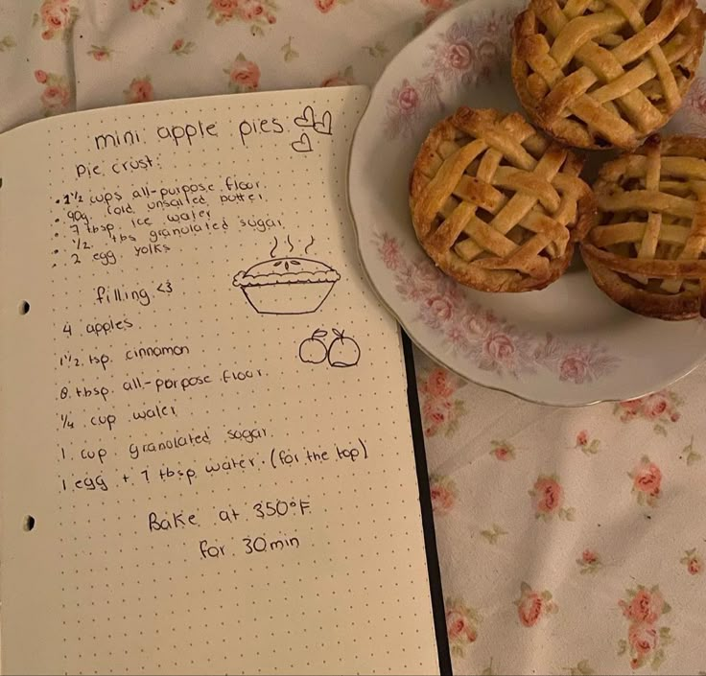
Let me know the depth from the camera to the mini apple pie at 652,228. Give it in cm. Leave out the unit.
40.8

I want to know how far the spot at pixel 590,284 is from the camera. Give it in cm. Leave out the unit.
44.0

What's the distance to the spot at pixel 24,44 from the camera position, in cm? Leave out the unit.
46.6

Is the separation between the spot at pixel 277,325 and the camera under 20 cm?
No

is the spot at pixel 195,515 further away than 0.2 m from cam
Yes

